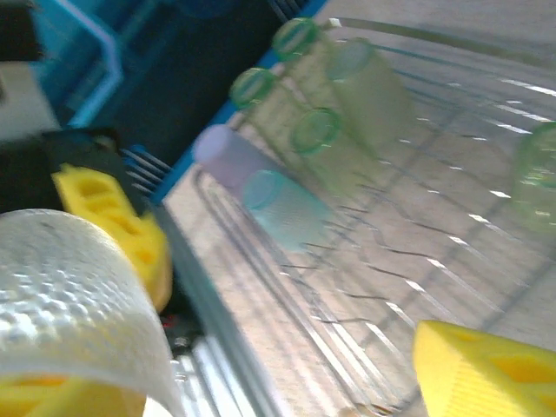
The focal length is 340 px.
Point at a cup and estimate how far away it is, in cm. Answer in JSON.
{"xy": [284, 208], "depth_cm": 37.5}
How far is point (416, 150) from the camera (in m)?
0.43
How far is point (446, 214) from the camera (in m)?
0.38
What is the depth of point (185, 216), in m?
0.68
